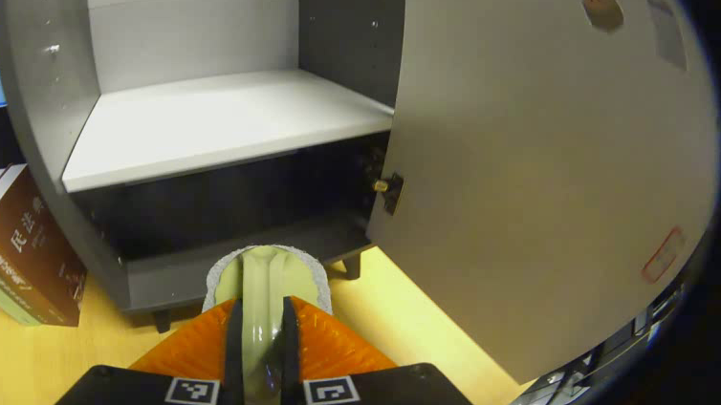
Q: The spot at pixel <249, 59> further away than the spot at pixel <314, 335>?
A: yes
Q: Length of the straight line joining the spot at pixel <314, 335> and the spot at pixel <104, 309> in inches? Tell me briefly.
A: About 18.4 inches apart.
Q: How far does the spot at pixel <468, 309> lie from the point of view of this shot in inches? Tell me briefly.
A: Estimated at 12.5 inches.
Q: From this vantage point, how far off is the spot at pixel <90, 312> in inches? Tell me briefly.
A: Estimated at 12.7 inches.
Q: Is the spot at pixel <104, 309> out past 8.5 inches from the camera?
A: yes
Q: What's the z-distance of the spot at pixel <325, 315> from the camera in inches? Tell me briefly.
A: Around 4.9 inches.
Q: How far off is the spot at pixel <468, 309> from the spot at pixel <249, 59> in inches? Answer in a sentence.
A: That's roughly 20.8 inches.
Q: Tell me how far into the scene the spot at pixel <153, 12> sits, measured from the camera. I need it in inches. Answer in a sentence.
A: That's 11.3 inches.
